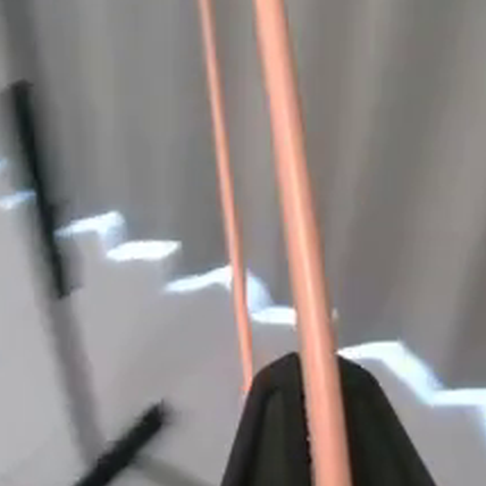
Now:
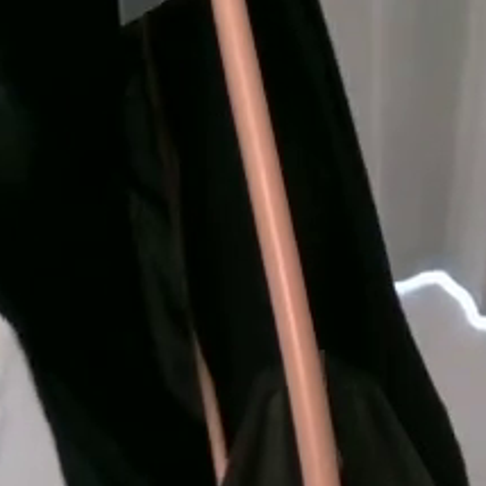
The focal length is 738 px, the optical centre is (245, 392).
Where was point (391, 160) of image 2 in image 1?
[178, 165]
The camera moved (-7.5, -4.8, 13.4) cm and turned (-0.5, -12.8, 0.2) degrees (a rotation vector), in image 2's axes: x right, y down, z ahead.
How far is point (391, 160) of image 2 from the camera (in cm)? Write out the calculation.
In image 1: (178, 165)
Lens distortion: small
With the camera's turn undone = (178, 165) rotated by (0.5, 12.8, -0.2) degrees = (343, 157)
Disparity in x = 343 - 391 = -48 px
Pixels from centre = 343 - 245 = 98 px
Depth = (focal length · move right - pixels from centre · move ahead) / disparity = (738 · (-7.5) - 98 · 13.4) / (-48) = (-5535 - 1313.2) / (-48) = -6848.2 / (-48) = 142.7 cm
